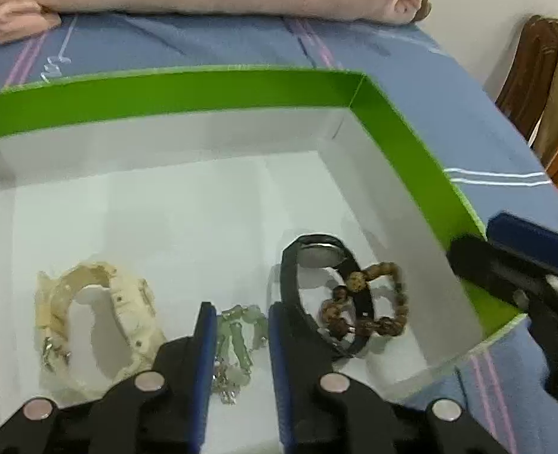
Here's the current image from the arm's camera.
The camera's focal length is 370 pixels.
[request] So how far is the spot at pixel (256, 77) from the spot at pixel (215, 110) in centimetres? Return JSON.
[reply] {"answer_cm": 3.5}
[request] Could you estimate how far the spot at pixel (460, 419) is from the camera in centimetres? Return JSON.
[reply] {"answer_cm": 6.4}
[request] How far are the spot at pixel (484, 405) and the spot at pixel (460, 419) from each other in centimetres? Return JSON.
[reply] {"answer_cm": 19.6}
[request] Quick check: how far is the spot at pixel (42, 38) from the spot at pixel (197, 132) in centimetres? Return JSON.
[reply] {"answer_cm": 25.3}
